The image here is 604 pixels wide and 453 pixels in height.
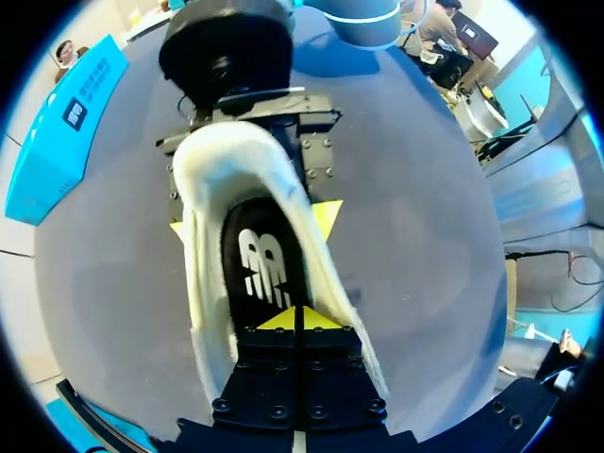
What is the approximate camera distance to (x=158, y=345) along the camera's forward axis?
0.145m

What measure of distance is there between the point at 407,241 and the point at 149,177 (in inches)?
11.43

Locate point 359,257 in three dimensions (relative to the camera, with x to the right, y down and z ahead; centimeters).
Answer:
(5.4, 2.4, 17.8)

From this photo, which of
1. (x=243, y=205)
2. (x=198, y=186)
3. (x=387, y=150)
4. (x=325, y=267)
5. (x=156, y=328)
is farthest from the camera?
(x=387, y=150)

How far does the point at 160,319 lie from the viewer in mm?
151

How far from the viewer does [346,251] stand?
17.8 centimetres

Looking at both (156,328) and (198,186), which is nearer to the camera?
(198,186)

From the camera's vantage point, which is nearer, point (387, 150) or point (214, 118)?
point (214, 118)

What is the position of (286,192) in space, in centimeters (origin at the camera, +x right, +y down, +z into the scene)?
(-0.6, -1.5, 7.8)

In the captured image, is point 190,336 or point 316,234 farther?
point 190,336

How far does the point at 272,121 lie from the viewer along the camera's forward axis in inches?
4.43

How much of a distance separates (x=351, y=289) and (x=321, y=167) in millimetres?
111

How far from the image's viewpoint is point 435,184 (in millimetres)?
200

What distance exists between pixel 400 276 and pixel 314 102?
17.1 centimetres

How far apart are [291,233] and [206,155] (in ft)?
0.250

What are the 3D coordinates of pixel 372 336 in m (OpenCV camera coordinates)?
(0.070, 0.102, 0.166)

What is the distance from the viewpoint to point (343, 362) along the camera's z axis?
0.068 metres

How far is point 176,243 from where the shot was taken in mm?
166

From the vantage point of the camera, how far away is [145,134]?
182 mm

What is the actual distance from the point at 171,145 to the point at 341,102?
20.0cm

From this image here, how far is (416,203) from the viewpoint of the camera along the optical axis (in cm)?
19.3

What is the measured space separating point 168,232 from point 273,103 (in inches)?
6.00

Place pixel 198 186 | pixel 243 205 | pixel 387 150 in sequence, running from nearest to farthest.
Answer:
pixel 198 186
pixel 243 205
pixel 387 150
